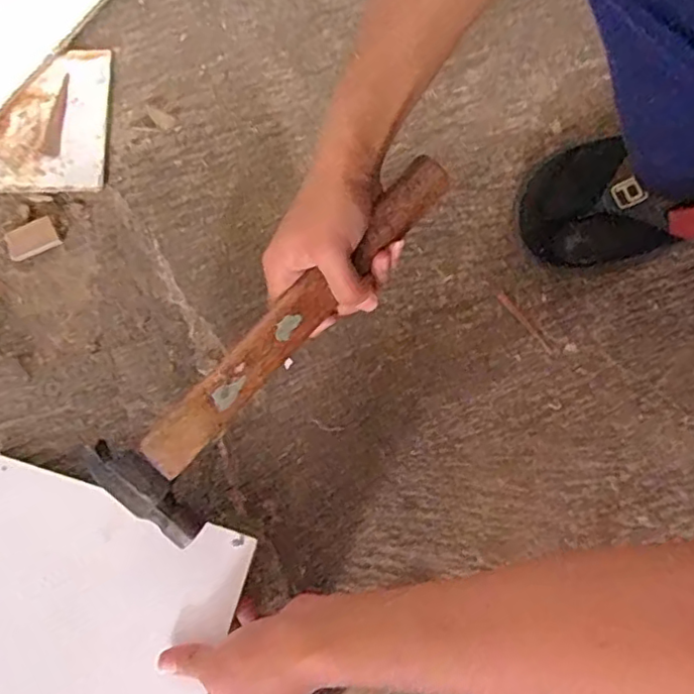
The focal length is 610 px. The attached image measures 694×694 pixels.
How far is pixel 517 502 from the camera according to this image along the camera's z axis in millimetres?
464

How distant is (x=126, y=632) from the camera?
42.6 cm

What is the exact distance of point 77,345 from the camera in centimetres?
50.3

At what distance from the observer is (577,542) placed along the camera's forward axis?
0.46 metres

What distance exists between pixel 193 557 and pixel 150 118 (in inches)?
14.73

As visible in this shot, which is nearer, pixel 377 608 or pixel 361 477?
pixel 377 608

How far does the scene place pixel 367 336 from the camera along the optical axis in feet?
1.63

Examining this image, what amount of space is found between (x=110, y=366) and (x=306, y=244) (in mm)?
211

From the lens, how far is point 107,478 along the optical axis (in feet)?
1.28

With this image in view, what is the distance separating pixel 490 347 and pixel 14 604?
15.99 inches

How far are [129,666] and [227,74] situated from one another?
1.603 feet

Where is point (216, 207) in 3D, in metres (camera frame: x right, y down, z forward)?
(-0.112, -0.119, 0.529)

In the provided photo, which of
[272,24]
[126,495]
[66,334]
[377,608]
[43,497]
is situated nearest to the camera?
[377,608]

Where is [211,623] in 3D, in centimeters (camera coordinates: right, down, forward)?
(-9.2, 18.7, 41.0)

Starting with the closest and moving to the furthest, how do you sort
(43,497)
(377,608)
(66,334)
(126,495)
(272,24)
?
(377,608), (126,495), (43,497), (66,334), (272,24)

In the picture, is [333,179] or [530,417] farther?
[530,417]

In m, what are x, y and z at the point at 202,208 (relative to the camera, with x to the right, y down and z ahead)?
(-0.124, -0.118, 0.529)

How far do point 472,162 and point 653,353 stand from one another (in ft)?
0.72

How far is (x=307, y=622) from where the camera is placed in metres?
0.36

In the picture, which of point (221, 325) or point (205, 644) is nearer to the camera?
point (205, 644)

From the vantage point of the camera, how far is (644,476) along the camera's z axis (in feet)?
1.52

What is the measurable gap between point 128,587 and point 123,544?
1.20 inches

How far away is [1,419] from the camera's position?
19.11 inches
